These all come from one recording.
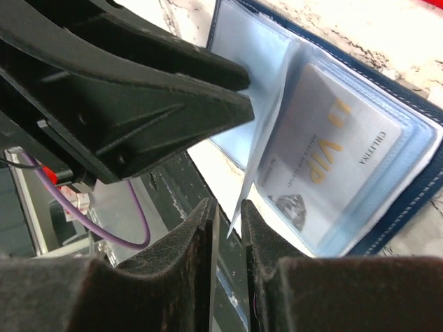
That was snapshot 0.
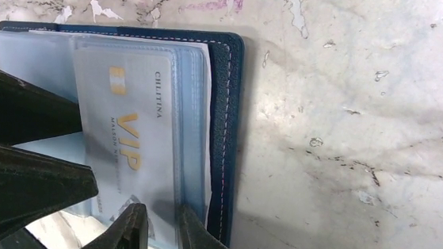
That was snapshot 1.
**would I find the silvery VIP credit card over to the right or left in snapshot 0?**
Right

